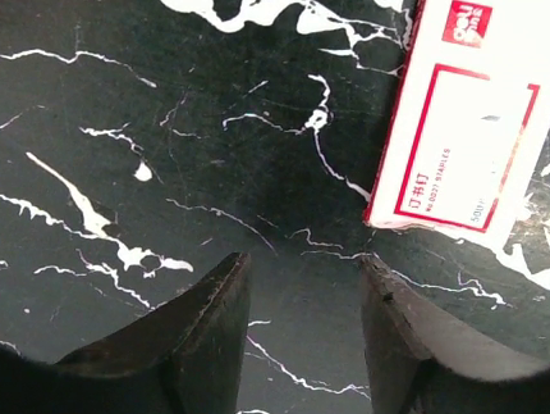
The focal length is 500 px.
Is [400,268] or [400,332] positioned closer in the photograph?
[400,332]

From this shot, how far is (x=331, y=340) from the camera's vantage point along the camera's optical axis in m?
0.171

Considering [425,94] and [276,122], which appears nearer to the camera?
[425,94]

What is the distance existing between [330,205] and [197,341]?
0.076 meters

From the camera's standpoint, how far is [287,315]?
0.171 meters

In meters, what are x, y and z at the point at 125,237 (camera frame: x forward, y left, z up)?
(0.171, 0.050, -0.010)

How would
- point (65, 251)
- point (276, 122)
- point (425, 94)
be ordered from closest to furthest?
point (425, 94)
point (276, 122)
point (65, 251)

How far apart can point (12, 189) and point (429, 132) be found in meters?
0.136

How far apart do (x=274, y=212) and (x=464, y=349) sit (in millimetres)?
88

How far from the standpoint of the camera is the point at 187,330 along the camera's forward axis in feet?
0.294

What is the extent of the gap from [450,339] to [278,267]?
0.086 m

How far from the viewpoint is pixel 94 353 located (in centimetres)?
7.7

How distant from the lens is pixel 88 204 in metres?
0.169

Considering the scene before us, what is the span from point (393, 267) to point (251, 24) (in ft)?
0.277

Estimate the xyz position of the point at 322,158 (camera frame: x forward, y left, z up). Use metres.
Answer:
(0.148, -0.014, 0.014)

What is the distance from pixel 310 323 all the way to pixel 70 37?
116 mm

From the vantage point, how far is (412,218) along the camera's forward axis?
13.9 cm

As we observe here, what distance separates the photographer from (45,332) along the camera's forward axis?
0.194 meters

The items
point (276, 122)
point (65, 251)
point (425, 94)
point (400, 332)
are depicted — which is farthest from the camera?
point (65, 251)

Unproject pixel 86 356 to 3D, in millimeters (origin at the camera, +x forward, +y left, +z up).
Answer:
(75, 28, -22)

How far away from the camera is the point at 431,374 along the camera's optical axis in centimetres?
7.0

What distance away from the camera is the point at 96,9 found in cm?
14.4

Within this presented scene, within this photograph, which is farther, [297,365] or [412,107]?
[297,365]
